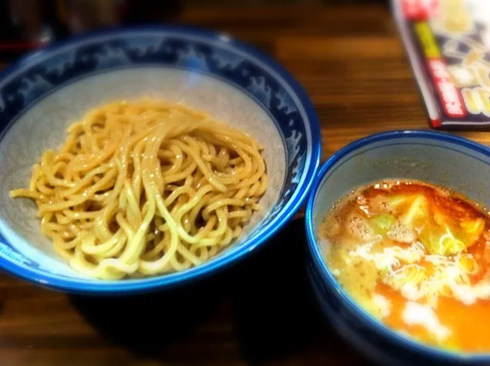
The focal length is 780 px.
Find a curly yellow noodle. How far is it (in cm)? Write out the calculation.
Pixel: (145, 189)
Opposite edges: (13, 196), (265, 171)
Span in the image = √((265 − 13)² + (196 − 171)²) = 253 px
True span ≈ 15.5 cm
Distance = focal length × true span / span in the image = 780 × 15.5 / 253 = 47.8 cm
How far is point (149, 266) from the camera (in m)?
0.441
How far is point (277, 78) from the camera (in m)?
0.498
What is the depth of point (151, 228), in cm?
46.8
